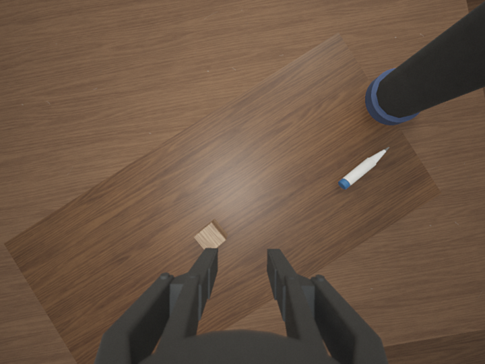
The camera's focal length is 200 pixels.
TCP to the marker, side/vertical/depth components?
Right 194 millimeters, up 83 millimeters, forward 168 millimeters
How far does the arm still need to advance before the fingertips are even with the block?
150 millimeters
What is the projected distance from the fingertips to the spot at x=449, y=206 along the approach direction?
185 millimeters
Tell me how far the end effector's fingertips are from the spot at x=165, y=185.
237 millimeters
